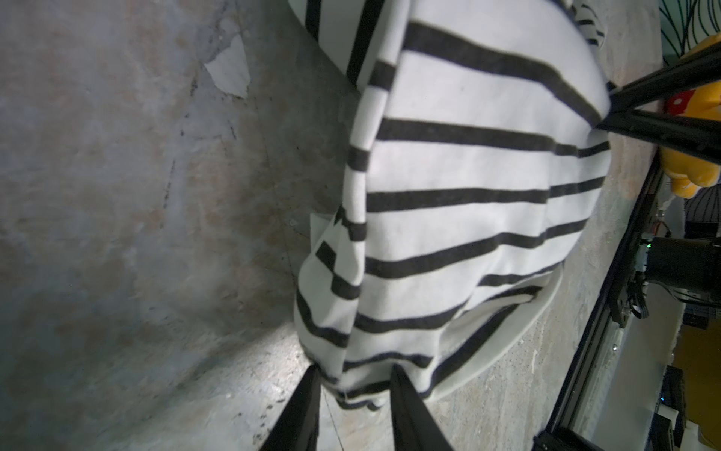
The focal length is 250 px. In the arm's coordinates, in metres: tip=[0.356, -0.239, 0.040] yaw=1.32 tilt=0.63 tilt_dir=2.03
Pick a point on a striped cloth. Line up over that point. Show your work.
Striped cloth: at (479, 158)
Going straight down, the gripper lands at: (353, 377)
Gap right in the image ≈ 0.029 m
Gap up in the image ≈ 0.072 m
Image right, in the arm's axes = (cos(yaw), sin(yaw)) = (cos(1.32), sin(1.32)) = (0.248, 0.969)
Image up, in the arm's axes = (-sin(yaw), cos(yaw)) = (-0.969, 0.248)
Move = gap right · image right + gap up · image up = 0.029 · (0.248, 0.969) + 0.072 · (-0.969, 0.248) = (-0.063, 0.046) m
New position = tip + move = (0.356, -0.239) + (-0.063, 0.046) = (0.293, -0.193) m
Distance to move = √((-0.063)² + 0.046²) = 0.078 m
Lined up before the move (within 0.02 m)? 0.078 ≥ 0.02, so no
